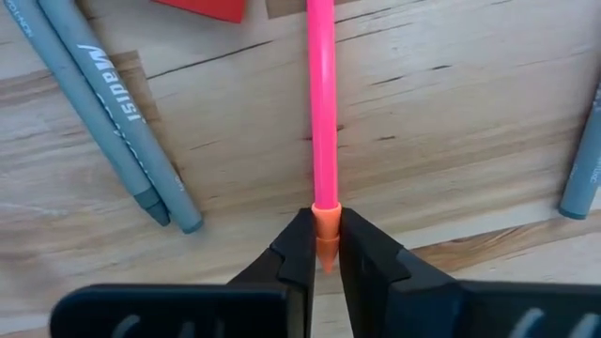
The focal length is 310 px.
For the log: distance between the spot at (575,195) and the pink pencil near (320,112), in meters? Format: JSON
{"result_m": 0.098}
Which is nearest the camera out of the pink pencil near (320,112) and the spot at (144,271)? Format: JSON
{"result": "pink pencil near (320,112)"}
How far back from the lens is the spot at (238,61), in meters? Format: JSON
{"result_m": 0.090}
